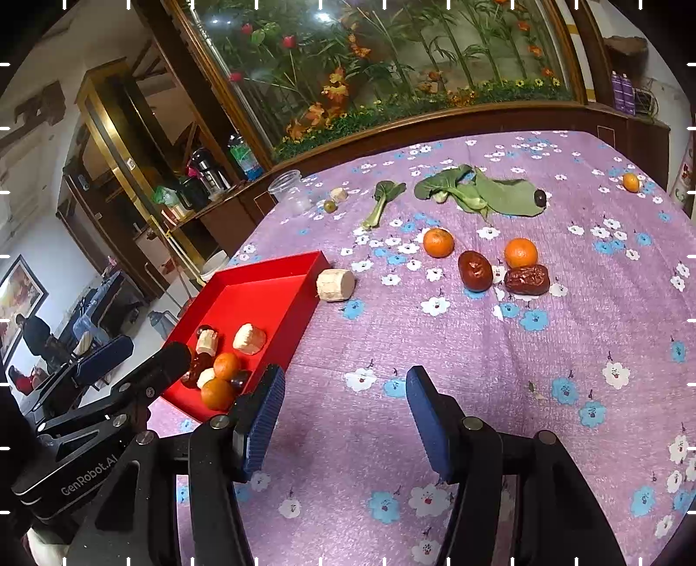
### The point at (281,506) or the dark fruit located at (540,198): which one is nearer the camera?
The point at (281,506).

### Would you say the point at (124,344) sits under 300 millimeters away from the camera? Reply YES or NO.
YES.

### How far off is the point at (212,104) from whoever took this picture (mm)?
1205 millimeters.

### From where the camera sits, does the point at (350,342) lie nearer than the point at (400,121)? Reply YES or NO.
YES.

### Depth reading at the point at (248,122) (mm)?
1210 millimeters.

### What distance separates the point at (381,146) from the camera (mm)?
1152 millimeters.

